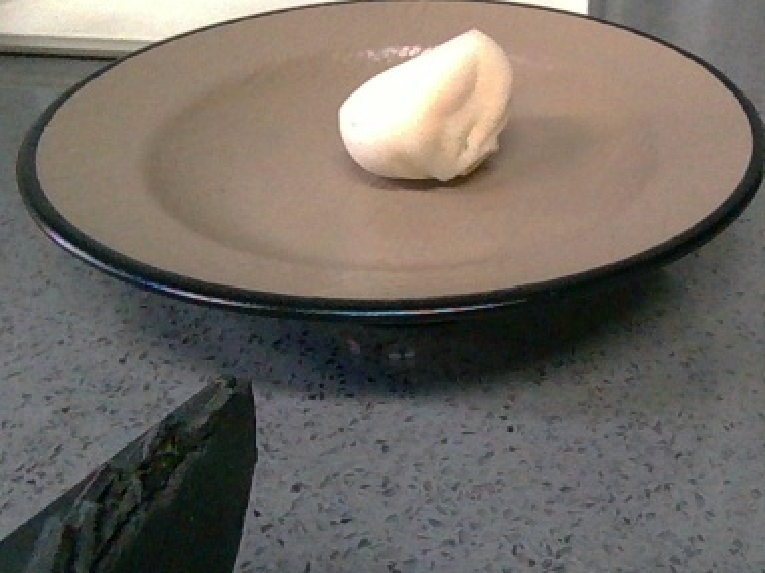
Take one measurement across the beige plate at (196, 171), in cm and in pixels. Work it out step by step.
Actual size ≈ 20.5 cm
Edge pixels: (21, 158), (763, 158)
Size in the image = 763 - 21 = 742 px
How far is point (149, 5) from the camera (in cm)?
52.2
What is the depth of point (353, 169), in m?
0.283
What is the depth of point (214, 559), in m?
0.088
